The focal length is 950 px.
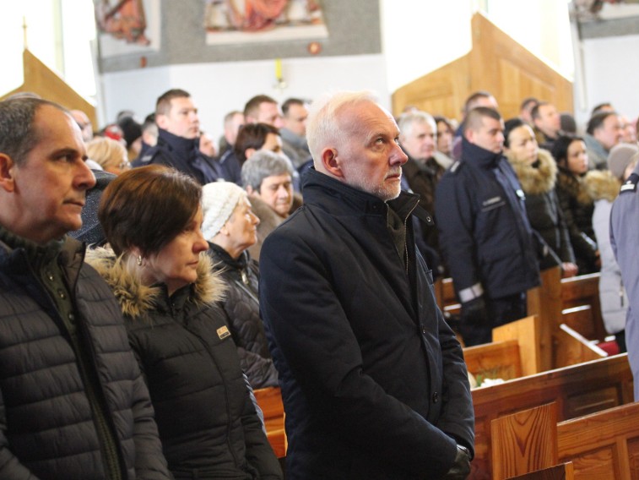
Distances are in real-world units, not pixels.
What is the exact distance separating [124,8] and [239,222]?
33.4ft

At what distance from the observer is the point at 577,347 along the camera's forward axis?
4723 mm

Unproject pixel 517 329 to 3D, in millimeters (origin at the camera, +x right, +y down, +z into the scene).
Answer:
(896, 402, 4313)

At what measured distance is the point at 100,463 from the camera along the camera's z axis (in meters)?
1.82

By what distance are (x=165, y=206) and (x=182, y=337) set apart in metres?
0.31

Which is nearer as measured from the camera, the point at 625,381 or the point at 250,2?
the point at 625,381

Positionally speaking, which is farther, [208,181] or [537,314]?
[208,181]

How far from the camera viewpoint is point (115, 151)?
4214 mm

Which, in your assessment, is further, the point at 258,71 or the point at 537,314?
the point at 258,71

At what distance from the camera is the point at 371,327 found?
7.59 feet

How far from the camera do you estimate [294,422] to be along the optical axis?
2.36m

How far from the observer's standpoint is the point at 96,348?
1.89 meters

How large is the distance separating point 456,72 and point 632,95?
296 cm

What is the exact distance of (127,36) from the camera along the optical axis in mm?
13210

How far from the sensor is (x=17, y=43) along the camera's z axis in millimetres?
11748

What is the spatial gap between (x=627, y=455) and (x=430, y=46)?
1076 cm

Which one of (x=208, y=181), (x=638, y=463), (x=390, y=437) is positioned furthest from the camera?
(x=208, y=181)

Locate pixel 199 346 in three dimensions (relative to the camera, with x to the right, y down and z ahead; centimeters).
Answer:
(-28, 25, 227)

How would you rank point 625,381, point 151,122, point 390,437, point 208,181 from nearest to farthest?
point 390,437 < point 625,381 < point 208,181 < point 151,122

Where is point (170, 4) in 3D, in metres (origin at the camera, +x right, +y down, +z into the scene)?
(-2.05, -3.22, 13.07)

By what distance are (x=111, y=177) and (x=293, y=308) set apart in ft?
3.35

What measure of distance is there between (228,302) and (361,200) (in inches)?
43.6

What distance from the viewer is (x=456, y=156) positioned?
7.52 m
